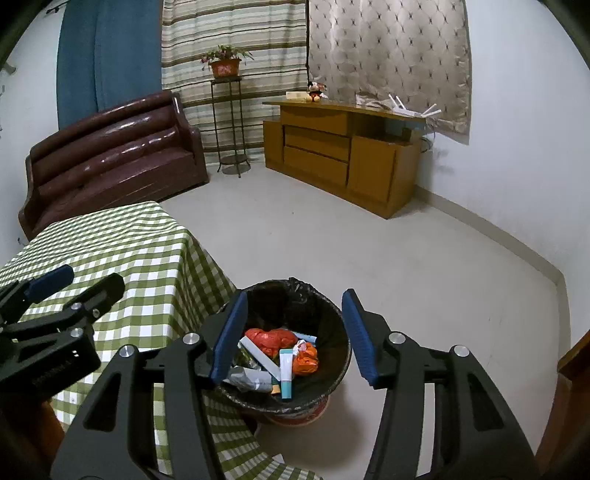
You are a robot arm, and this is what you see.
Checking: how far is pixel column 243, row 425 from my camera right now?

around 0.334 meters

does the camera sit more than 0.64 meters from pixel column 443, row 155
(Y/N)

Y

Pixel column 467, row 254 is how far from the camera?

around 1.128 meters

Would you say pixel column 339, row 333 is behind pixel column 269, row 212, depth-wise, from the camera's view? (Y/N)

N

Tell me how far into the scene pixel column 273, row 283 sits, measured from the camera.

around 0.389 meters

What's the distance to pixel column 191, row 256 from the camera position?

around 0.345 meters

